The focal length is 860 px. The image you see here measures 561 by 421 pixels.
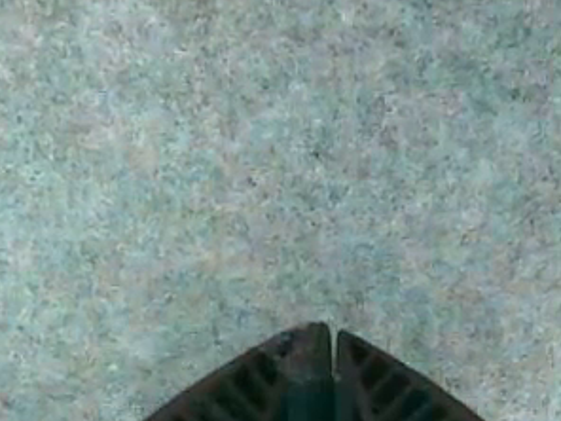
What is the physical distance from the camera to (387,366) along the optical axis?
122 mm

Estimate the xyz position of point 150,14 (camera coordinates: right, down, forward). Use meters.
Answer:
(-0.034, -0.051, 0.230)

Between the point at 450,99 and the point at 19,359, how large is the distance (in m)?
0.145

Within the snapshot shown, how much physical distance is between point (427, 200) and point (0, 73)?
0.120m

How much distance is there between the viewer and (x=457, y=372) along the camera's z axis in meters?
0.253

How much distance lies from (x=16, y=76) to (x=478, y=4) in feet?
0.407

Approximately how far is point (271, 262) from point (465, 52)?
80 millimetres

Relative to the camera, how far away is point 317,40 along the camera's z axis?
9.01 inches

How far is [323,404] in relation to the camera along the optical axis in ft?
0.401

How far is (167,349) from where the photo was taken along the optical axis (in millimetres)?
256

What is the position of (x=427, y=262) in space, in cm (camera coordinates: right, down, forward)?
(4.2, 1.5, 24.4)

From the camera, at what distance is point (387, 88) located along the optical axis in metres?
0.231

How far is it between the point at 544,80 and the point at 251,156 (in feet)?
0.273

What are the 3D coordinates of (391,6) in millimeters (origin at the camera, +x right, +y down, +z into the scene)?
(29, -54, 225)

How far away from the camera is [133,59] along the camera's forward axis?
0.233m

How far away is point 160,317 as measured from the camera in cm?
25.3

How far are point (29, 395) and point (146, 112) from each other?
0.092 m

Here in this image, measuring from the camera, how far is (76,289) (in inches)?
9.93
